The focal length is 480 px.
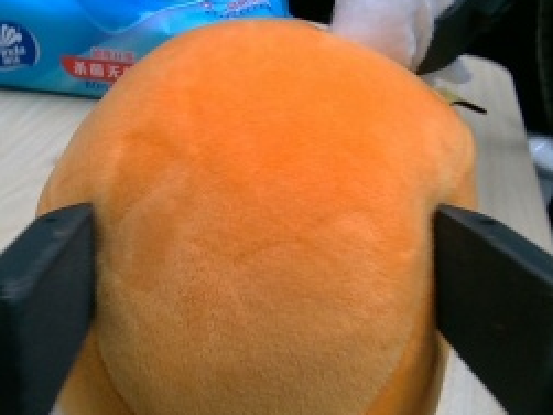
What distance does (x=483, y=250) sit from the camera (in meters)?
0.082

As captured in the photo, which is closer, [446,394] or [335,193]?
[335,193]

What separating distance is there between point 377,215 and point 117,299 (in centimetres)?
4.6

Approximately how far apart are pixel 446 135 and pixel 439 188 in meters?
0.011

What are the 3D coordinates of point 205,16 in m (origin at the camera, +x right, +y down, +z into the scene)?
(-0.040, -0.109, 0.268)

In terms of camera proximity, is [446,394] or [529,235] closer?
[446,394]

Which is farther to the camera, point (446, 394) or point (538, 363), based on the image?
point (446, 394)

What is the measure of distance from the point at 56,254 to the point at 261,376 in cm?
3.7

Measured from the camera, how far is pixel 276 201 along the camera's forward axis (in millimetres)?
79

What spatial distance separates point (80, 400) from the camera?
0.272 ft

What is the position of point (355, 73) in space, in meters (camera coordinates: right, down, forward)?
(0.014, -0.024, 0.089)

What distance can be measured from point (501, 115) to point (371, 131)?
0.308 m

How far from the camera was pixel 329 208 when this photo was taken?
8.0 centimetres

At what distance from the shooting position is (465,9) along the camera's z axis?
13.9 centimetres

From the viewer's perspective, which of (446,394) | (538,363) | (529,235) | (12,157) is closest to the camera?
(538,363)

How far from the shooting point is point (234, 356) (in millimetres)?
75

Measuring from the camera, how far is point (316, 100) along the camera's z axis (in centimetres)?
8.5

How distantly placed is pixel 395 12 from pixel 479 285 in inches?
2.91

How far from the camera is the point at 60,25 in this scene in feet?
0.826

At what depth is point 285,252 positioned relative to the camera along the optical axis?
77 millimetres

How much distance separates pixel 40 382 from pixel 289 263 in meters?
0.041

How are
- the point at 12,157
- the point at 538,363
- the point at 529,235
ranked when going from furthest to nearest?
the point at 529,235, the point at 12,157, the point at 538,363

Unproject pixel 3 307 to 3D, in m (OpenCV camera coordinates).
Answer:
(-0.035, 0.013, 0.057)
